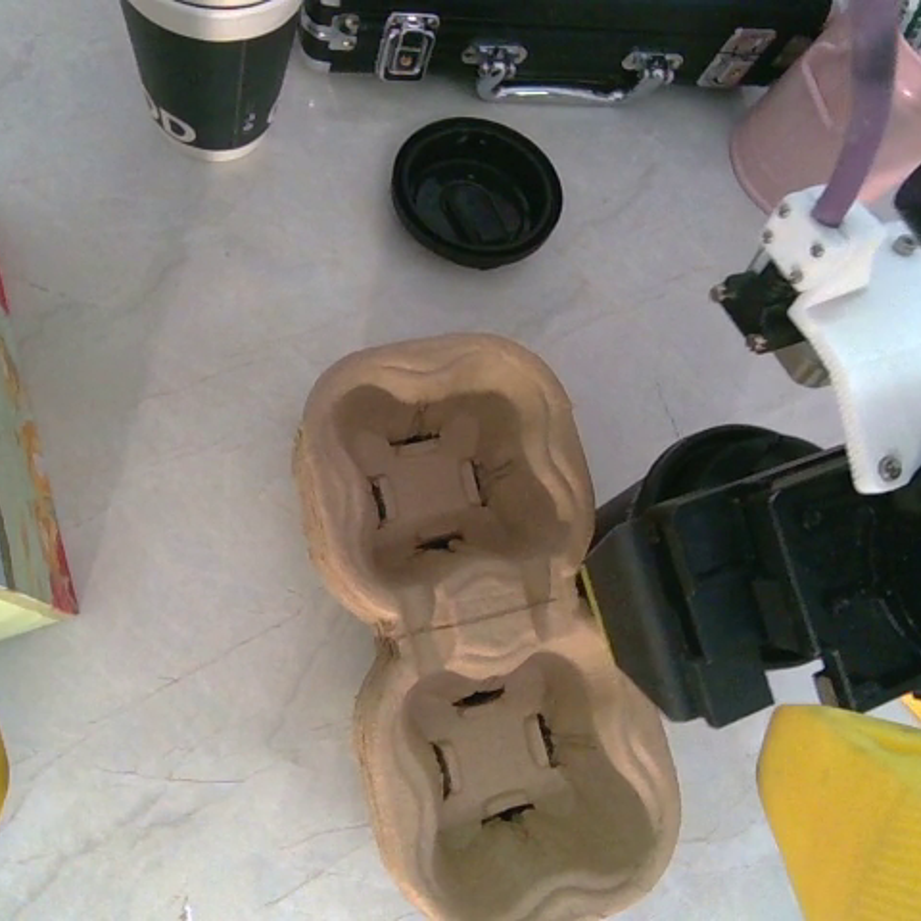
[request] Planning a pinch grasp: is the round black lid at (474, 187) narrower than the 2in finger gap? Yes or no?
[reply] no
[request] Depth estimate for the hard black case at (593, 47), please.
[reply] 16in
